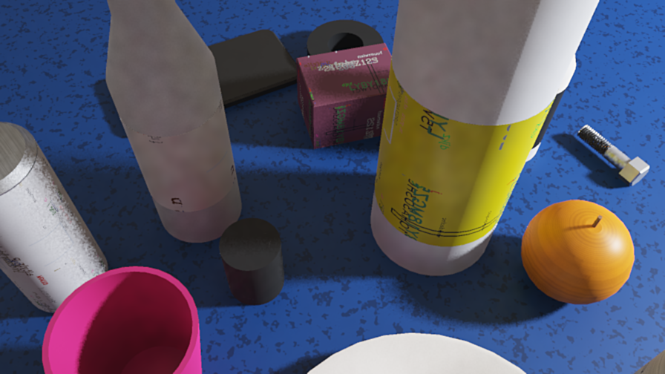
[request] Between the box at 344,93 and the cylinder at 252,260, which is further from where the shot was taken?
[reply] The box lies farther out.
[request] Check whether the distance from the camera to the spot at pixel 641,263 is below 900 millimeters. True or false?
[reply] True
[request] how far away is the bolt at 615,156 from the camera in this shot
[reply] I'd estimate 456 millimeters.
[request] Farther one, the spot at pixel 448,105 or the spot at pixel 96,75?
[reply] The spot at pixel 96,75 is further away.
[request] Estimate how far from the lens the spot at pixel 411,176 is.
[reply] Estimated at 333 millimeters.
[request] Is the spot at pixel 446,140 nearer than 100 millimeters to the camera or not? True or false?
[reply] False
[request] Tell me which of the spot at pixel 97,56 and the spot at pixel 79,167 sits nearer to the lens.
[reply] That's the spot at pixel 79,167.
